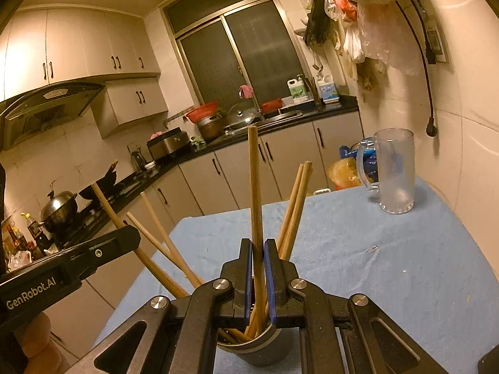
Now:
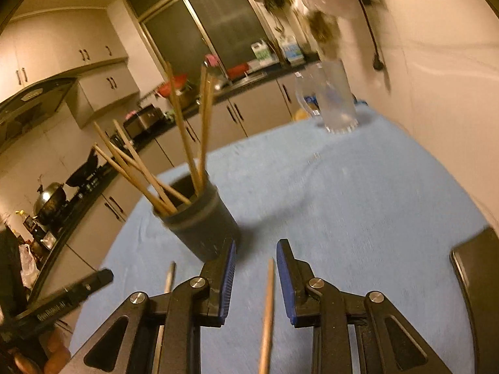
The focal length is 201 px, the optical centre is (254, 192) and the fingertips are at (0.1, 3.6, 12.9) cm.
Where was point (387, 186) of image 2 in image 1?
[443, 295]
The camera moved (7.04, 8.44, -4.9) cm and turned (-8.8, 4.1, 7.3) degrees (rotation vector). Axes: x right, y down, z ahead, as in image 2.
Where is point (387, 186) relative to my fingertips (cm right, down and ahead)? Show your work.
In image 1: (443, 295)
Lens distortion: too large to triangulate
Depth by eye ≈ 22.6 cm
Right of the camera ≈ 17.8 cm
Down from the camera ≈ -0.8 cm
Offset = (right, down, depth) − fingertips = (17.8, -0.8, 22.6) − (0.1, 3.6, 12.9) = (17.7, -4.4, 9.7) cm
Would the fingertips close on that exact spot? no
